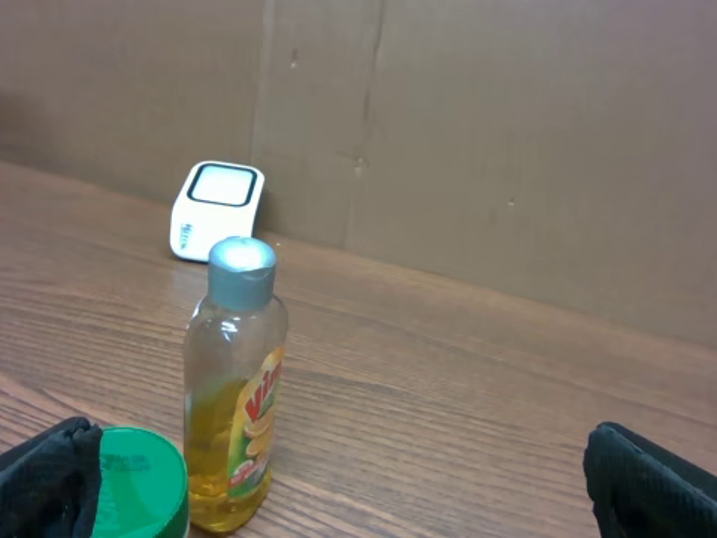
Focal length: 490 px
Against the white barcode scanner, is the yellow bottle nearer to or farther from the camera? Reply closer or farther.
Closer.
Would you say the white barcode scanner is narrower than 20 cm? Write 1 for yes and 0 for no.
1
Which vertical direction in the frame gets the white barcode scanner over to the yellow bottle?
Down.
Which way sideways should the white barcode scanner move so that it sits halfway across the photo horizontally?
Right.
